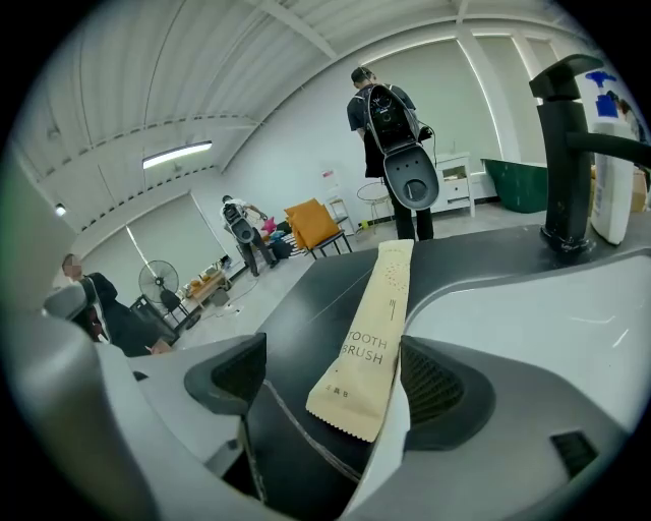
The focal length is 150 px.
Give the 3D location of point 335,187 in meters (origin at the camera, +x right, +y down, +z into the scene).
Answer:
(0.125, -1.240, 2.438)

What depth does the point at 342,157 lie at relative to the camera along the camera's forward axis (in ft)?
7.291

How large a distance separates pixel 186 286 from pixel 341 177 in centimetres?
399.7

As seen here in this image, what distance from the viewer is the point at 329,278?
0.286 meters

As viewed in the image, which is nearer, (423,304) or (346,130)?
(423,304)

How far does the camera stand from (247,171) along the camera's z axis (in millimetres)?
3054

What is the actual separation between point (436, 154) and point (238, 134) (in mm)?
3764

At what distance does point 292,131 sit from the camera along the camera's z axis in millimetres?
2243

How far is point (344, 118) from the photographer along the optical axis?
1.862 meters

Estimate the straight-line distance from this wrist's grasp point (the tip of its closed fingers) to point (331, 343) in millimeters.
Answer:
76

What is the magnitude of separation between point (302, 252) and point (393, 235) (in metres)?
1.691

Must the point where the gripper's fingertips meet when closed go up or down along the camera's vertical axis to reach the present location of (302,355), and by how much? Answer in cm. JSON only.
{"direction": "down", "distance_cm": 6.2}

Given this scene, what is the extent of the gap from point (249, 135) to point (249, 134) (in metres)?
0.102

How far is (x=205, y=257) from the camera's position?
323.7 cm

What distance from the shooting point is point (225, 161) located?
302.1 cm

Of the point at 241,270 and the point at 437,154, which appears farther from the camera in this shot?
the point at 241,270

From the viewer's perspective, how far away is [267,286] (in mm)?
2376

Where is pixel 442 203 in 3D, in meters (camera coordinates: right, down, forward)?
(1.452, -0.732, 1.596)

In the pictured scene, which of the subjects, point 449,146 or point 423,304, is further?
point 449,146

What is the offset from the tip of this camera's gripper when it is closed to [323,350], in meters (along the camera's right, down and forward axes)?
(0.003, 0.051, 0.057)

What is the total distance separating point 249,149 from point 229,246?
2.468 m

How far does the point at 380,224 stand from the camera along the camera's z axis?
2.573m

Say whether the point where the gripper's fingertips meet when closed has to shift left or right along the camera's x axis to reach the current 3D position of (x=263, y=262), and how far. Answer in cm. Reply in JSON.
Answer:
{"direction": "left", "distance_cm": 145.1}

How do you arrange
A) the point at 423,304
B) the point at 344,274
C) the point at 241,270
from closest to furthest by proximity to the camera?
1. the point at 423,304
2. the point at 344,274
3. the point at 241,270

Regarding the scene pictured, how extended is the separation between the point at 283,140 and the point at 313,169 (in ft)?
2.821

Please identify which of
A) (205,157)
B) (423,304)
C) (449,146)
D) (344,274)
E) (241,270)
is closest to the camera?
(423,304)

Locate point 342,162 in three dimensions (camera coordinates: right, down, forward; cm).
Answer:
(24.0, -163.5, 227.1)
